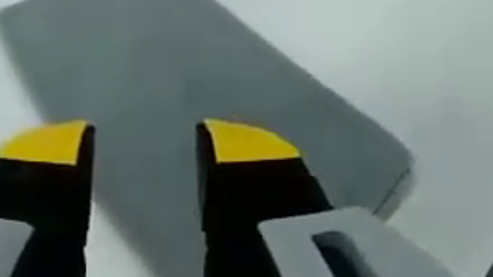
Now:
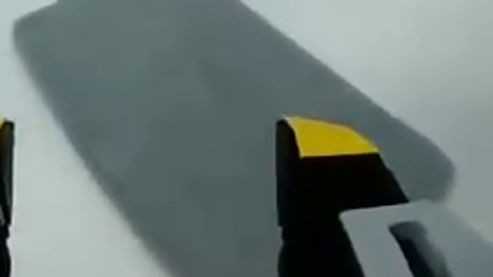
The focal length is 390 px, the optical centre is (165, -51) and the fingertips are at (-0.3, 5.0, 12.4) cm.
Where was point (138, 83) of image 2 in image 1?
[110, 72]
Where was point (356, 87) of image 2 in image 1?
[320, 81]
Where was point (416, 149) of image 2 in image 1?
[376, 143]
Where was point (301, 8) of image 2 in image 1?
[271, 5]
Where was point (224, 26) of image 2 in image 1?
[194, 22]
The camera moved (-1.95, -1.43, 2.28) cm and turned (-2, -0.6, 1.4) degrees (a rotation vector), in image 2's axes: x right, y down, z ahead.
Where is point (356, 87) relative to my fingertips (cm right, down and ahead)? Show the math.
Match in image 1: (320, 81)
Lens distortion: too large to triangulate
Estimated depth ≈ 27.5 cm
Right of the camera ≈ 15.6 cm
Down from the camera ≈ 11.2 cm
From the fingertips = (right, down, depth) − fingertips = (15.6, 11.2, 27.5) − (-0.3, 5.0, 12.4) = (15.9, 6.2, 15.1) cm
Between the fingers? no
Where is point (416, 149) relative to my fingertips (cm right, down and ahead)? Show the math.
Match in image 1: (376, 143)
Lens distortion: too large to triangulate
Estimated depth ≈ 21.7 cm
Right of the camera ≈ 18.8 cm
Down from the camera ≈ 15.0 cm
From the fingertips = (right, down, depth) − fingertips = (18.8, 15.0, 21.7) − (-0.3, 5.0, 12.4) = (19.1, 10.0, 9.3) cm
Between the fingers? no
